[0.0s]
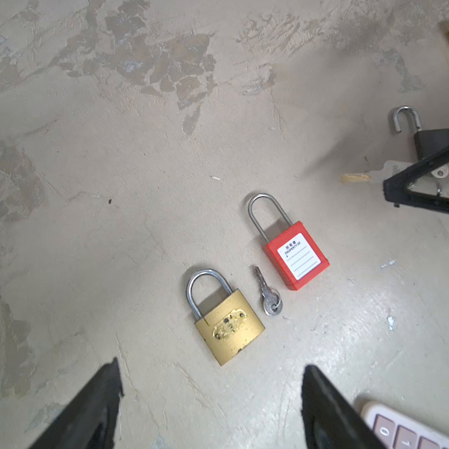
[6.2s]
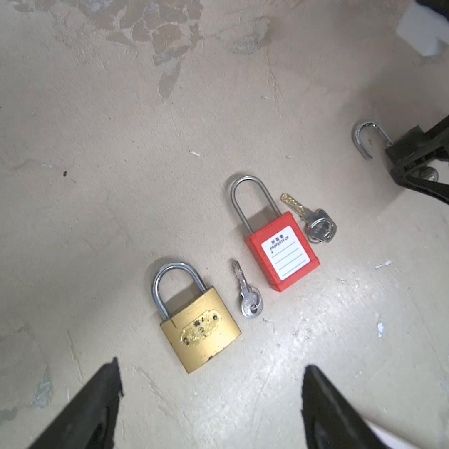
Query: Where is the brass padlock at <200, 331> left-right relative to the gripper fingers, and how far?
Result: left 0.5 centimetres
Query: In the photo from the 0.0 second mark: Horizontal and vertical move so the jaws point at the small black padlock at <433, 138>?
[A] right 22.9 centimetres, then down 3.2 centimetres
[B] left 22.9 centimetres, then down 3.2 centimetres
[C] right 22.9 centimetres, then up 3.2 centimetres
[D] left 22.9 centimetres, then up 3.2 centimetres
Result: [C] right 22.9 centimetres, then up 3.2 centimetres
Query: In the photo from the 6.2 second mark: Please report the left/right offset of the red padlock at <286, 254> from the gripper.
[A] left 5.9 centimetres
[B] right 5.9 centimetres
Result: [B] right 5.9 centimetres
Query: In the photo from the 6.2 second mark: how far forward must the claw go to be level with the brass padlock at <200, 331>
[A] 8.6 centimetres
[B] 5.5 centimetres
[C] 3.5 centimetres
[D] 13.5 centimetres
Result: [A] 8.6 centimetres
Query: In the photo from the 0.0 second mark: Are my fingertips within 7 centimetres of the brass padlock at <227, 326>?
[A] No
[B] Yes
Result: [A] No
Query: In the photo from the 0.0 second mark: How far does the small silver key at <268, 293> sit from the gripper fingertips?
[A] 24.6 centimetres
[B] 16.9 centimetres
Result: [B] 16.9 centimetres
